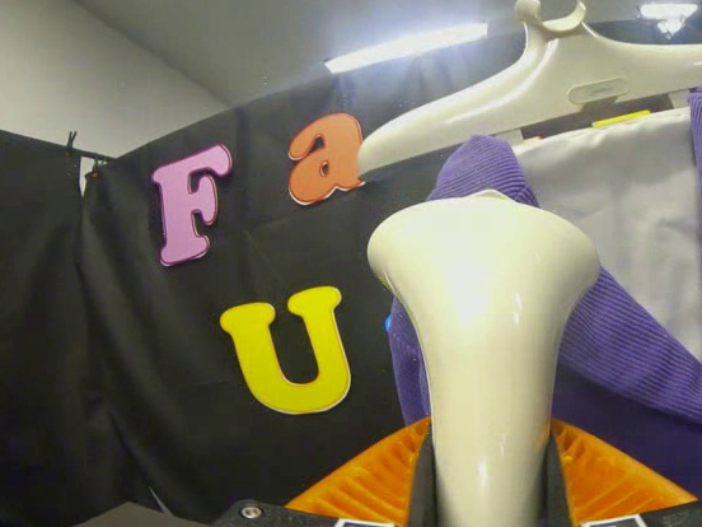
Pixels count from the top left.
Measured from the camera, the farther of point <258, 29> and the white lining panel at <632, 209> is point <258, 29>.
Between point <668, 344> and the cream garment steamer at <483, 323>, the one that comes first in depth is the cream garment steamer at <483, 323>.
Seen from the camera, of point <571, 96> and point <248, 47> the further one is point <248, 47>.
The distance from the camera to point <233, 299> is 972 mm.
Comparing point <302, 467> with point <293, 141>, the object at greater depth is point <293, 141>.
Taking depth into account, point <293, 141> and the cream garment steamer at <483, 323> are 986 mm apart.
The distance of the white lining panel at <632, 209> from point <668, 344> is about 104 mm.
